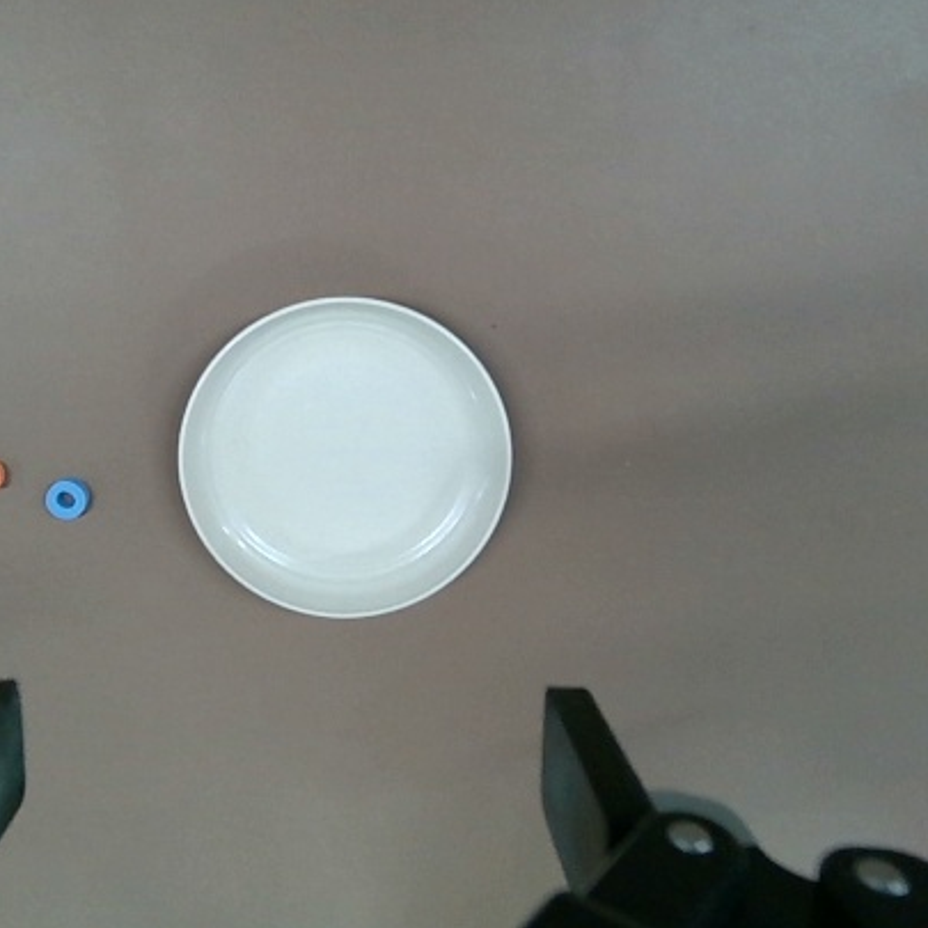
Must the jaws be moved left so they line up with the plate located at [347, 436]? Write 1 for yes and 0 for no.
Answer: 0
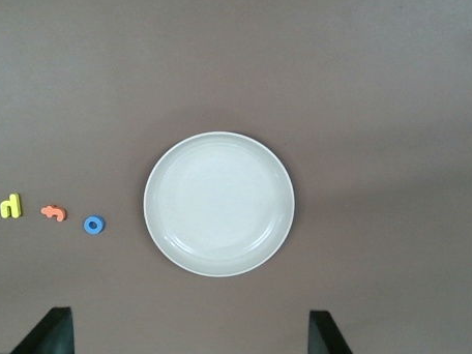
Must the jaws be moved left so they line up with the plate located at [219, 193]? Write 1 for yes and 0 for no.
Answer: 0
